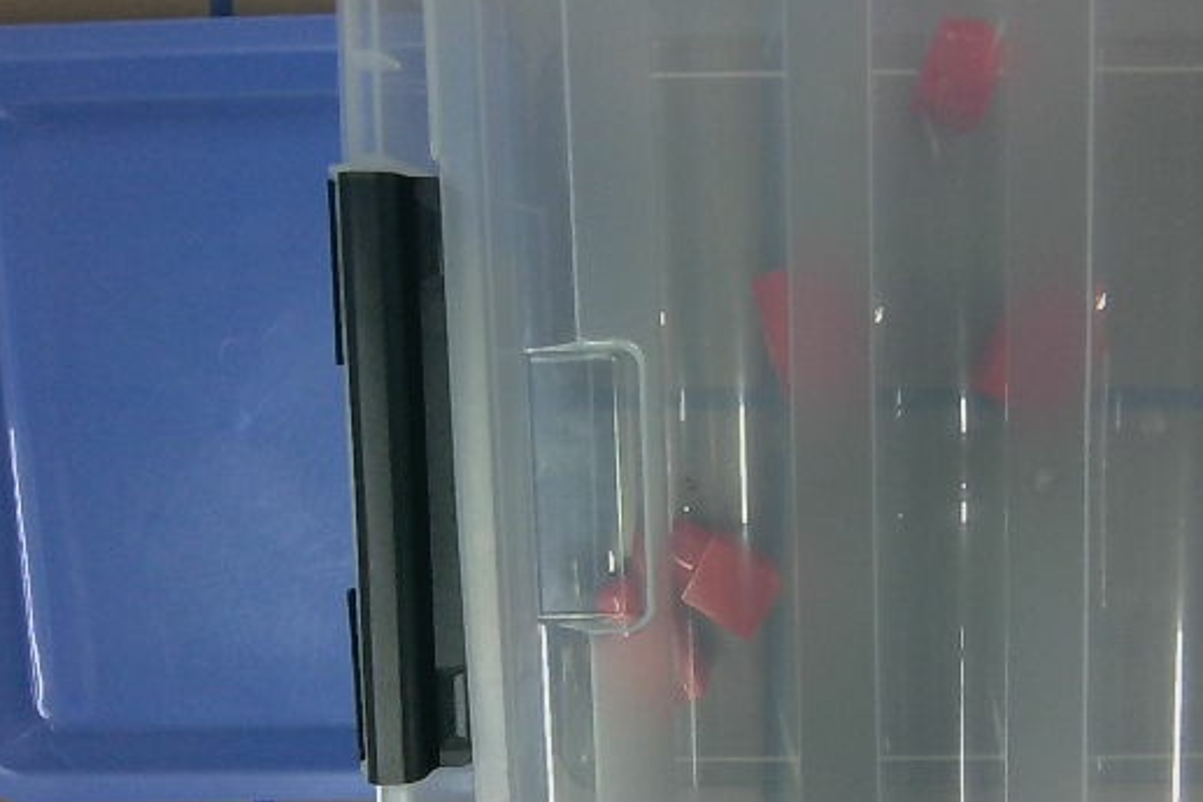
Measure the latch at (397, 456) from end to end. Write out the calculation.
Real size ≈ 17.3 cm
Endpoints: (381, 168), (417, 781)
Size in pixels = sqrt((417 - 381)^2 + (781 - 168)^2) = 614 px
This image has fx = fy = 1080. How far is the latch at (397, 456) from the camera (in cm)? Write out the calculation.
Distance = focal length * real size / size in pixels = 1080 * 17.3 / 614 = 30.4 cm
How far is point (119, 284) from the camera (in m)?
0.47
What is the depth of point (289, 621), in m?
0.49
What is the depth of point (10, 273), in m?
0.47
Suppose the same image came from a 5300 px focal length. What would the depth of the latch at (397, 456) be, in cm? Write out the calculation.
Distance = focal length * real size / size in pixels = 5300 * 17.3 / 614 = 149.3 cm
